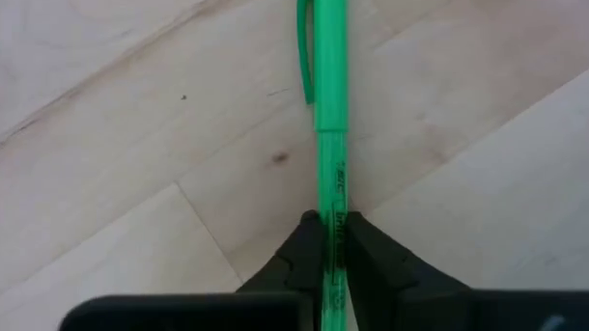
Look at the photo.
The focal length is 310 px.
* **the spot at pixel (x=490, y=25) camera depth:** 9.7 cm.
* **depth of the spot at pixel (x=41, y=202):** 10.3 cm.
* **the spot at pixel (x=238, y=46) camera range:** 9.8 cm.
* **the spot at pixel (x=221, y=82) camera distance:** 9.9 cm.
* **est. distance the spot at pixel (x=41, y=202) to the spot at pixel (x=74, y=241):** 1.7 cm.
* **Euclidean distance the spot at pixel (x=551, y=276) to the spot at pixel (x=238, y=46):** 12.5 cm.
* **3D distance between the spot at pixel (x=312, y=12) and the spot at pixel (x=221, y=82):** 3.6 cm.
* **the spot at pixel (x=74, y=241) distance from viewpoint:** 10.3 cm.
